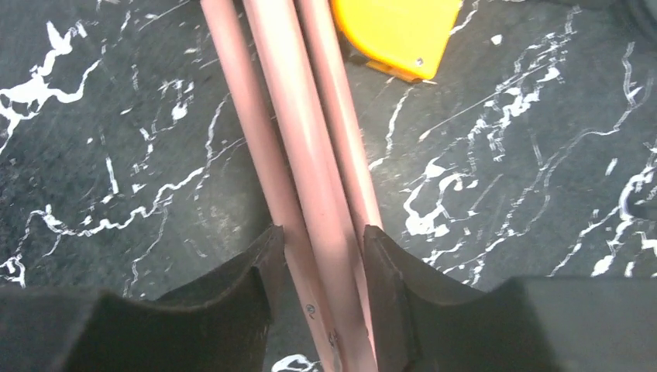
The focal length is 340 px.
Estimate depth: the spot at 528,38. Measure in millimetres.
Close to 173mm.
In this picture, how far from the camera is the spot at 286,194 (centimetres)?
That's 15cm.
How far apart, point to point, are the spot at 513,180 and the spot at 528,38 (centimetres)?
About 7cm.
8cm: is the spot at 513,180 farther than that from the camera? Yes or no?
Yes.
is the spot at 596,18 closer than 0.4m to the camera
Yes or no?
Yes.
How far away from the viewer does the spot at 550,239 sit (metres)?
I'd estimate 0.20m.
